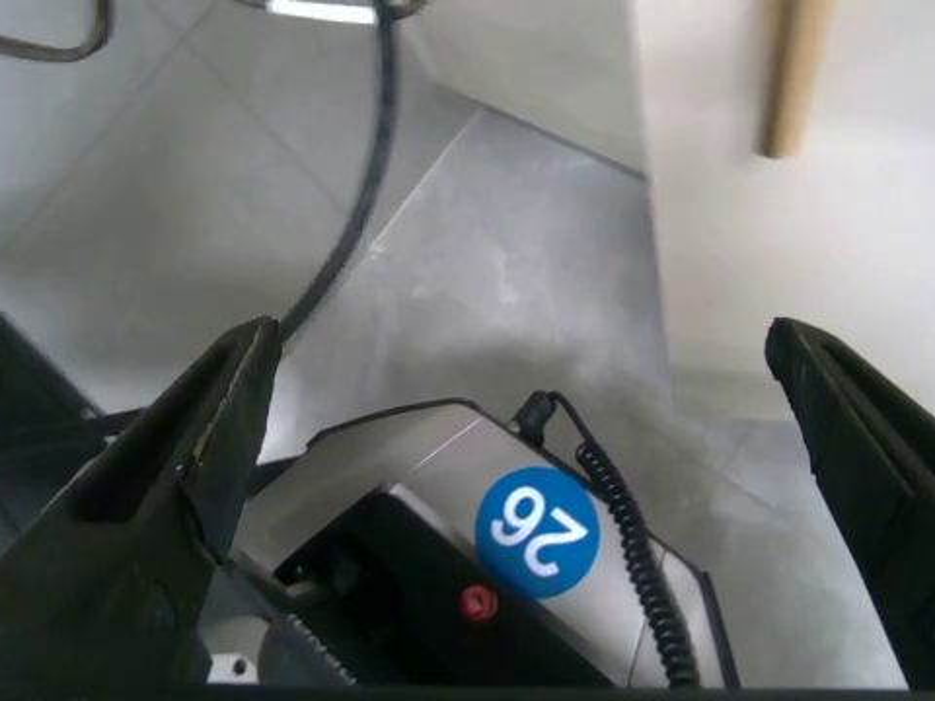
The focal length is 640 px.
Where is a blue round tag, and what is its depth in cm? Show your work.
Location: (536, 522)
Edge pixels: (537, 468), (537, 596)
Span in pixels = 596 - 468 = 128 px
Real span: about 11.7 cm
Depth = focal length * real span / span in pixels = 640 * 11.7 / 128 = 58.5 cm
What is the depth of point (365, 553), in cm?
62.3
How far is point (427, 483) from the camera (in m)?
0.635
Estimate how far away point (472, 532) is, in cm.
61.3
